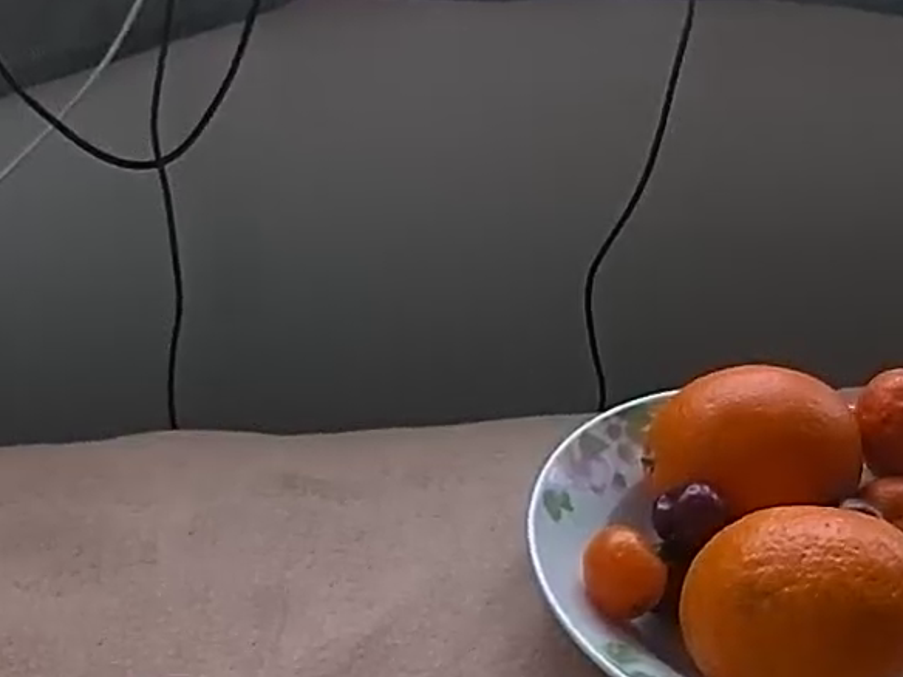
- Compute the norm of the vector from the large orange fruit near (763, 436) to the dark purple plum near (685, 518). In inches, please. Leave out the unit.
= 1.5
